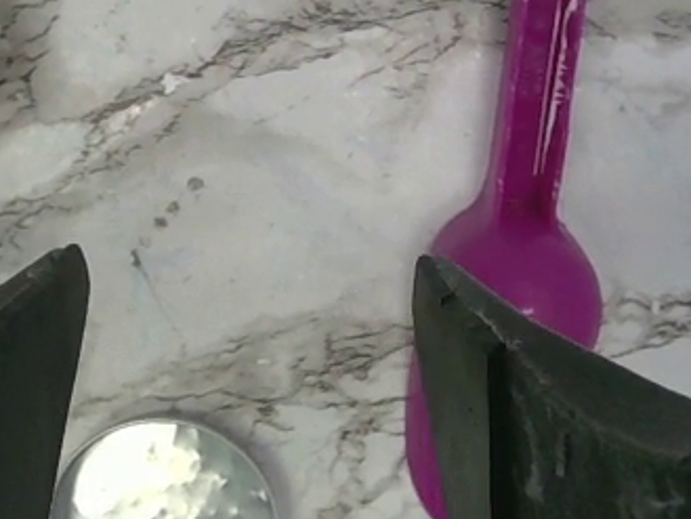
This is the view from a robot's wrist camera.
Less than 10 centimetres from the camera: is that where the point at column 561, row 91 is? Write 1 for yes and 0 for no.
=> 0
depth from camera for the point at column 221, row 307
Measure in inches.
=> About 11.9 inches.
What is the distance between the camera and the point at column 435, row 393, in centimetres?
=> About 13.5 centimetres.
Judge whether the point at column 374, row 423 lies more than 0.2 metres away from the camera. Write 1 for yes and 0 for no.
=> 1
